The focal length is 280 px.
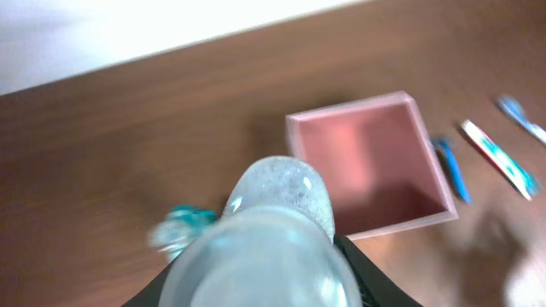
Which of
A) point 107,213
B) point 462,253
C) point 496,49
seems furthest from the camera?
point 496,49

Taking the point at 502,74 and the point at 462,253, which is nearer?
the point at 462,253

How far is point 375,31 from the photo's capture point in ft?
1.934

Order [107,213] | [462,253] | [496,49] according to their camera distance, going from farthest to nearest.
[496,49]
[107,213]
[462,253]

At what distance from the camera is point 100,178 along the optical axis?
508 millimetres

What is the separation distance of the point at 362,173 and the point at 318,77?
0.212 meters

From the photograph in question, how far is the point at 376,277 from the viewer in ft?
0.213

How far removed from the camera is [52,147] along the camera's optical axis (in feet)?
1.735

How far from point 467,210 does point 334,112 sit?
29.0 centimetres

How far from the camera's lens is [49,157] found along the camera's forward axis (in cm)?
52.3

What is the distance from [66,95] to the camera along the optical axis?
563 millimetres

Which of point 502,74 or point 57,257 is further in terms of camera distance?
point 502,74

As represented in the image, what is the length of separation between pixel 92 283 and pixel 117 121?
29.3 cm

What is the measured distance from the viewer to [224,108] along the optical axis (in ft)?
1.784

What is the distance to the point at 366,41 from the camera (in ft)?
1.910

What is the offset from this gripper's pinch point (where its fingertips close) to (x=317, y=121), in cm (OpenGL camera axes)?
(7.2, 8.7, -35.7)

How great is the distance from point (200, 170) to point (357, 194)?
0.933 feet

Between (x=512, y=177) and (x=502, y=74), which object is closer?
(x=512, y=177)

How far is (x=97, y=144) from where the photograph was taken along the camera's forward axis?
528 millimetres

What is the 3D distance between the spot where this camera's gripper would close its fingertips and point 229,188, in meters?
0.410

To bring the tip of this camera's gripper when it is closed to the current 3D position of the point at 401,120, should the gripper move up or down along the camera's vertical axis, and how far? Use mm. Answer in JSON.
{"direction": "up", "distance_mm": 90}

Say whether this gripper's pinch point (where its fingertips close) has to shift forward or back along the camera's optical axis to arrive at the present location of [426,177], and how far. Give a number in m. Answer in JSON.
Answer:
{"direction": "forward", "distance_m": 0.340}

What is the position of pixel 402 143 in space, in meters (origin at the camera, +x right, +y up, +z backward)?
(0.227, 0.019, -0.489)

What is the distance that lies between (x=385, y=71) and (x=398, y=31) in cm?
10.7

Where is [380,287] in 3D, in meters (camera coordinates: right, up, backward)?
(0.023, -0.029, -0.061)

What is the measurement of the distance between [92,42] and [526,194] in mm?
834

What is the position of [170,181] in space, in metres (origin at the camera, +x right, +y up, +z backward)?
(-0.189, -0.049, -0.503)
